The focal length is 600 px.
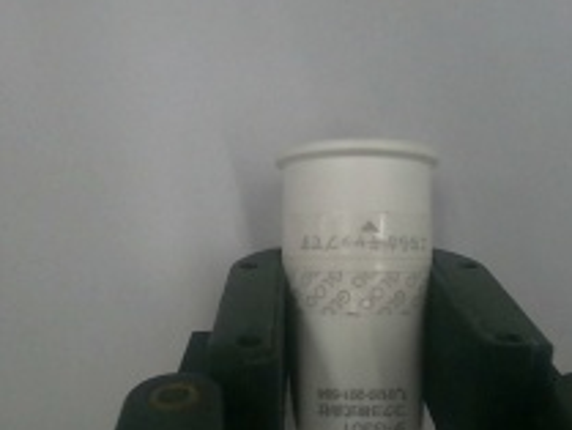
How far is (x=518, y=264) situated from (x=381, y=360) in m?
0.050

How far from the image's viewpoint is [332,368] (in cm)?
7.5

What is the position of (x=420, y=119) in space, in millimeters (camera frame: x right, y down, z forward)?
(25, -18, 114)

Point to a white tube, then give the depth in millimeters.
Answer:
(357, 201), 75 millimeters

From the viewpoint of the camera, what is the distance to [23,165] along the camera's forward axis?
4.43 inches

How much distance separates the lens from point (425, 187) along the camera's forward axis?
0.259 feet

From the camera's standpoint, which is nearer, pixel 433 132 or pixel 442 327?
pixel 442 327

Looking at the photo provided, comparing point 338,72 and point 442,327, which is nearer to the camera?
point 442,327

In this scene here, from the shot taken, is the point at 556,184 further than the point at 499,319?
Yes

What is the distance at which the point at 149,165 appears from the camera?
4.44 inches

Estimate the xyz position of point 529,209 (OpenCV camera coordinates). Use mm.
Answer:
(46, -1, 113)

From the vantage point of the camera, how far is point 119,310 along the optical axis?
109 millimetres

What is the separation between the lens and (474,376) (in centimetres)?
6.5

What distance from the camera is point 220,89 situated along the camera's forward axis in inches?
4.51

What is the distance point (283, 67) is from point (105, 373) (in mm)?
66

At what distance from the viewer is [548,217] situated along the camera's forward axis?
0.369ft

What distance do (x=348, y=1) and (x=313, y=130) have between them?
0.085ft

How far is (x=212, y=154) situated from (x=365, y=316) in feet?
0.169
